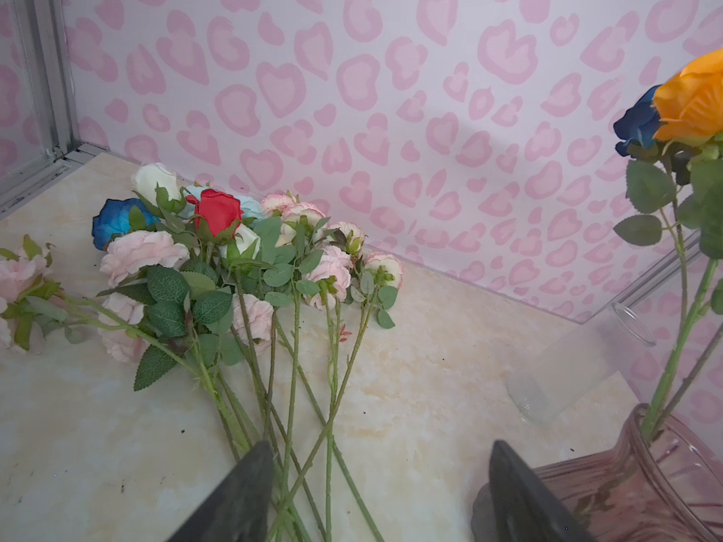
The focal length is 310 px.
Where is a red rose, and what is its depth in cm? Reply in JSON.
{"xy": [218, 204], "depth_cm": 35.7}
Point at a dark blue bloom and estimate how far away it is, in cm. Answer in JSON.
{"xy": [112, 222], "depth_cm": 35.9}
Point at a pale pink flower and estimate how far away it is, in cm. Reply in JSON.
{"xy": [140, 249], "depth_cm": 30.2}
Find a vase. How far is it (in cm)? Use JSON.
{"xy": [653, 494], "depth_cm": 21.2}
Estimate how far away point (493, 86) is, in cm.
50.3
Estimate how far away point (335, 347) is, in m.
0.416
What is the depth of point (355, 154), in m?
0.555
